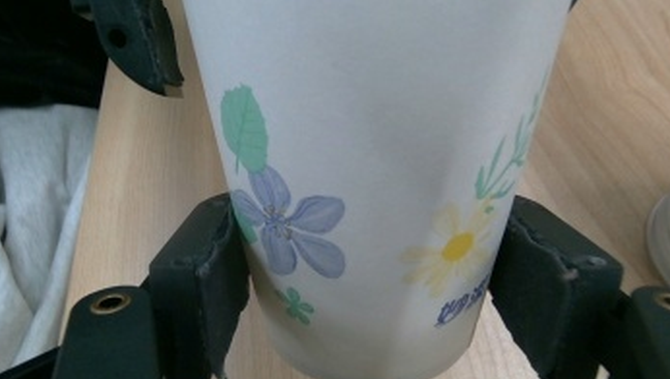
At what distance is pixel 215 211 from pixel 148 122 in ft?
0.65

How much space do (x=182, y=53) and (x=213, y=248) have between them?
9.96 inches

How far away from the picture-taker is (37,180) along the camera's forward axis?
0.786 feet

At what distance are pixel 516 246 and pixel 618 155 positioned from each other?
162 millimetres

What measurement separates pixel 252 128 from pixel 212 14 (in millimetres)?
16

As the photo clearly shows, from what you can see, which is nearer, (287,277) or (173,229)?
(287,277)

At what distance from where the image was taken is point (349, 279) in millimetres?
72

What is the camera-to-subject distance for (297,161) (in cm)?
6.1

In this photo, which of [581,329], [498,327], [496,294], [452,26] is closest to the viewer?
[452,26]

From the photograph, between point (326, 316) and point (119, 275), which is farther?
point (119, 275)

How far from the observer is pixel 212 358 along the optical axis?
0.07 metres

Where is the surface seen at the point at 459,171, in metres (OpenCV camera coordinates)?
(0.018, -0.003, 0.061)

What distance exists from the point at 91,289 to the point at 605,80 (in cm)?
28.8

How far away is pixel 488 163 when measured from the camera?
0.206 feet

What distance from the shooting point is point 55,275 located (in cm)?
20.5

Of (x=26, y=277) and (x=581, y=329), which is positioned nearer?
(x=581, y=329)

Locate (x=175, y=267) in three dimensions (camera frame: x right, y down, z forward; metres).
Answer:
(-0.025, 0.013, 0.066)

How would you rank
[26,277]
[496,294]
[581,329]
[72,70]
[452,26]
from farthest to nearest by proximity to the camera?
[72,70], [26,277], [496,294], [581,329], [452,26]

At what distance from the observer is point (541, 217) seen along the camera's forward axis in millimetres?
86

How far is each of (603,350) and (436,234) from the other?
35 mm

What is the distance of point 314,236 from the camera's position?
6.8cm

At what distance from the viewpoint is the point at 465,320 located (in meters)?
0.09

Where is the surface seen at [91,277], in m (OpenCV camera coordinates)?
(-0.119, 0.043, 0.202)
